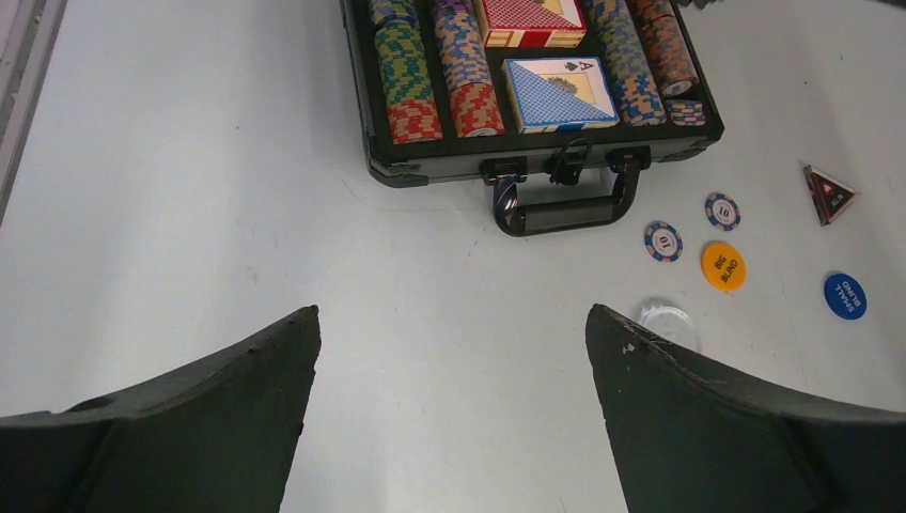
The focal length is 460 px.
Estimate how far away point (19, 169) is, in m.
0.334
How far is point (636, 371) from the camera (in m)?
0.107
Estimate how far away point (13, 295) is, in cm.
31.2
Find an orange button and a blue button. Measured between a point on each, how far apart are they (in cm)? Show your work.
Orange button: pixel (723, 264), depth ≈ 45.2 cm
Blue button: pixel (843, 295), depth ≈ 47.6 cm
Offset in the image plane ≈ 14.4 cm
Depth offset = 47.6 - 45.2 = 2.4 cm
Straight-line distance = √(offset in the image plane² + depth offset²) = √(14.4² + 2.4²) = 14.6 cm
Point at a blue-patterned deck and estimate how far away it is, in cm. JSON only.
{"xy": [558, 93], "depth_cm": 38.5}
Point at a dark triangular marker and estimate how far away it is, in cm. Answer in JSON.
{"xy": [830, 193], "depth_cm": 50.6}
